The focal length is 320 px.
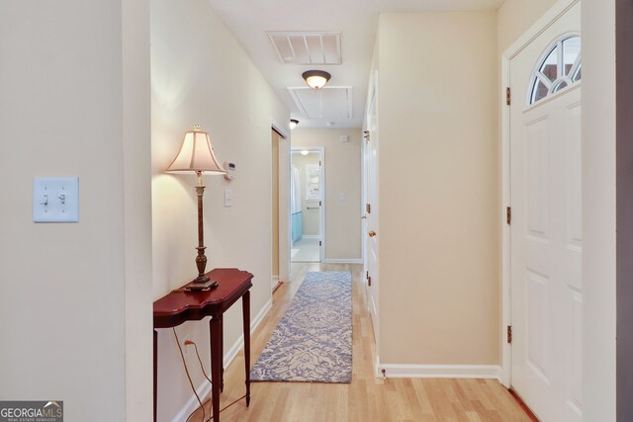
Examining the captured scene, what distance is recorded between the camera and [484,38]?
82.8 inches

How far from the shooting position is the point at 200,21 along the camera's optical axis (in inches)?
76.1

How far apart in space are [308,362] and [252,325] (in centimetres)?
78

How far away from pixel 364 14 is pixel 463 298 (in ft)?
6.60

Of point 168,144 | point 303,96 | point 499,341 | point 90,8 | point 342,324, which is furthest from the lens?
point 303,96

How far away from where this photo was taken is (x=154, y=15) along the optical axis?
147cm

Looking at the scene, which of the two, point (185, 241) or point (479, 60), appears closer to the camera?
point (185, 241)

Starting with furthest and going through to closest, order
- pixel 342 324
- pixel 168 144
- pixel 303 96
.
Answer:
1. pixel 303 96
2. pixel 342 324
3. pixel 168 144

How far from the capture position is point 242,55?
2.68 meters

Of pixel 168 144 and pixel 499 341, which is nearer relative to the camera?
pixel 168 144

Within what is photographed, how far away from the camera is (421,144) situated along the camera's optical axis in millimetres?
2137

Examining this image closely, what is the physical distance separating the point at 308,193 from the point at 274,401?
24.7 feet

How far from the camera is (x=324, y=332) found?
286 centimetres

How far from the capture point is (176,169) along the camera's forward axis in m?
1.54

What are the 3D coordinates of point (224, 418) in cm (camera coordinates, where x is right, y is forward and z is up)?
(-50, 176, -113)

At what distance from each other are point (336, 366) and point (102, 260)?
1.89 meters

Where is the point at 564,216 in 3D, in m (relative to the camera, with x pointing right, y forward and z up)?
(1.16, 1.51, -0.03)

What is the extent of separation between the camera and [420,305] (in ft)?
7.06

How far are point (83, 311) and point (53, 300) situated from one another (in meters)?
0.08

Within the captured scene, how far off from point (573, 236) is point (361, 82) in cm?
260

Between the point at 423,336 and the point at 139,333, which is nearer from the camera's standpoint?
the point at 139,333

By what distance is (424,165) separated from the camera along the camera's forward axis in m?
2.14

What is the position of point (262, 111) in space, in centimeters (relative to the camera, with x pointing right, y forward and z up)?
(-55, 329, 102)
